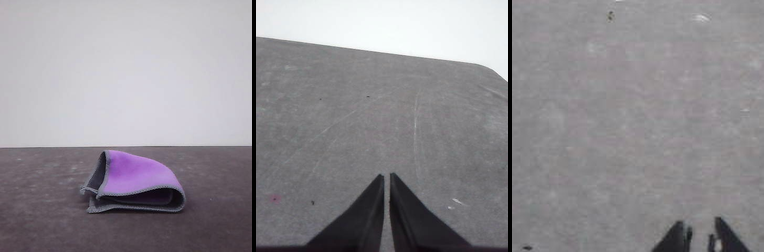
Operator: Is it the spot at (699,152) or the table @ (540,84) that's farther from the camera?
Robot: the table @ (540,84)
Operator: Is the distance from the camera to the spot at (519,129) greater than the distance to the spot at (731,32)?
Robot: nope
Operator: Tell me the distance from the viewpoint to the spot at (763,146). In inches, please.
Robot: approx. 12.9 inches
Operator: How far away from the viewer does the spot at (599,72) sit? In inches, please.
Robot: approx. 15.3 inches
